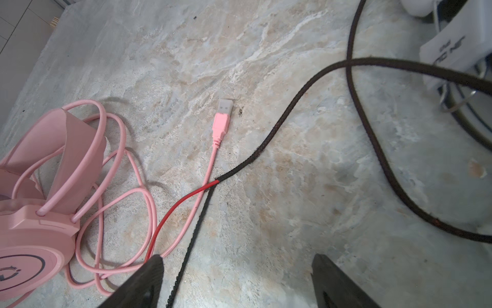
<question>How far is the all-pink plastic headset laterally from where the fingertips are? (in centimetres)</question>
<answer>Left by 18.1 centimetres</answer>
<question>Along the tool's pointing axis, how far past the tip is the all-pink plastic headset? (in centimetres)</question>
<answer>6.0 centimetres</answer>
